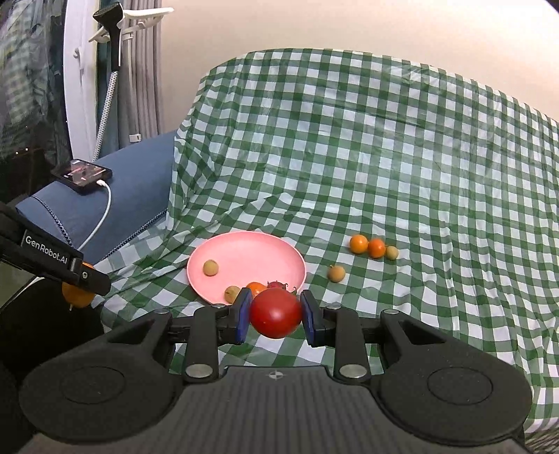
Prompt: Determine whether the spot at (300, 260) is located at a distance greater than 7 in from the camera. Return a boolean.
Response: true

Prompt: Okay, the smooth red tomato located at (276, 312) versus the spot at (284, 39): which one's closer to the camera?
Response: the smooth red tomato located at (276, 312)

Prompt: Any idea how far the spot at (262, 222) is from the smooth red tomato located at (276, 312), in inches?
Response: ~18.4 in

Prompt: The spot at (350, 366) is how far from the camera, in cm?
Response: ~6.0 cm

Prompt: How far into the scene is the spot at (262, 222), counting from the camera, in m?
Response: ~0.582 m

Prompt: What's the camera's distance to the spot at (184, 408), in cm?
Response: ~4.3 cm

